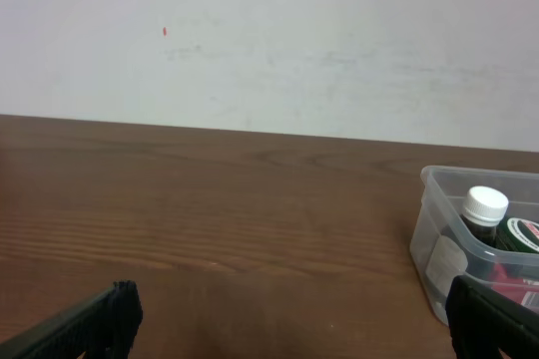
Query: Would you need to slide right to line up with the white cap @ x=484, y=203?
Result: yep
Query: How deep is the white cap @ x=484, y=203 relative to the fingertips, in the gripper's pointing direction?
Result: around 14.7 cm
